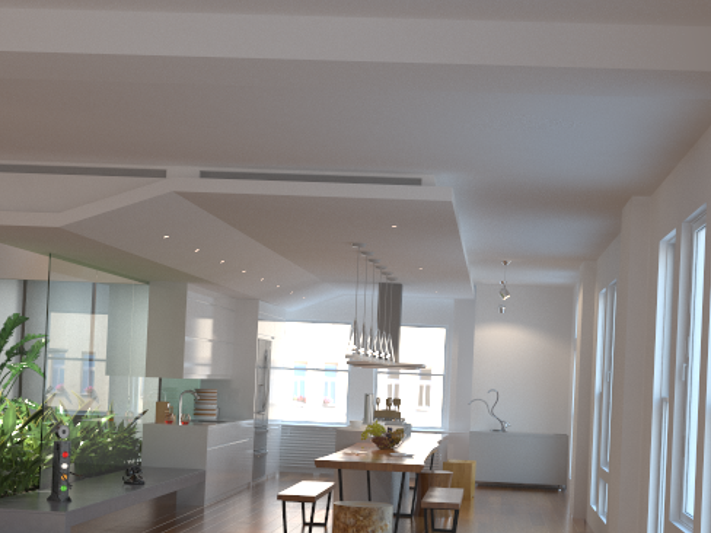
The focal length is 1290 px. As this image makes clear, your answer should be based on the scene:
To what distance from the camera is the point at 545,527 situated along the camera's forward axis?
1229cm

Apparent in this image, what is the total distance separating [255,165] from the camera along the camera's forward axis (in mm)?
8366

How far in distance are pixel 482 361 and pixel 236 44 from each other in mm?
12606

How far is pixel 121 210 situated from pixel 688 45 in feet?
14.9

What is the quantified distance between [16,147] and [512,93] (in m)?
3.58

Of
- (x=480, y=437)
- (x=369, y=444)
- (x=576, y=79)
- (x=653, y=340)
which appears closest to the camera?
(x=576, y=79)

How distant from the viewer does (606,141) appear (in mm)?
6971

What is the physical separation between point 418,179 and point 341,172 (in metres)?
0.50

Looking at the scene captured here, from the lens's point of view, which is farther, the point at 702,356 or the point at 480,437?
the point at 480,437

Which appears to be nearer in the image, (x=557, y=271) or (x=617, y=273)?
(x=617, y=273)

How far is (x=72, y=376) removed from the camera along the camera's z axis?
11.0 m

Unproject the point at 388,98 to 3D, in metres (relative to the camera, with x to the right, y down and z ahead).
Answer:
(0.16, -0.79, 6.19)

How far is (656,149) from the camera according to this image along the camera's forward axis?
711 centimetres

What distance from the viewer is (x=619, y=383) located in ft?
29.7

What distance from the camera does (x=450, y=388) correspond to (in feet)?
58.7

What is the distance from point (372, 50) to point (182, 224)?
4.72 m

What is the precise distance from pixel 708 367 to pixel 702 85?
151 cm

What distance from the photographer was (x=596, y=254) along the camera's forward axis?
1280 cm

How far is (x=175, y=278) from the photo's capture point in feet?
42.1

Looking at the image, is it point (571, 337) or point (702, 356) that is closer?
point (702, 356)

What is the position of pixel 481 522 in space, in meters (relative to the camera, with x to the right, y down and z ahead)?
(1.24, 2.52, 12.58)

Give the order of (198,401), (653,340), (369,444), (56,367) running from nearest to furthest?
(653,340), (56,367), (369,444), (198,401)

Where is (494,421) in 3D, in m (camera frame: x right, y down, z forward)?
(1.89, 2.10, 17.35)
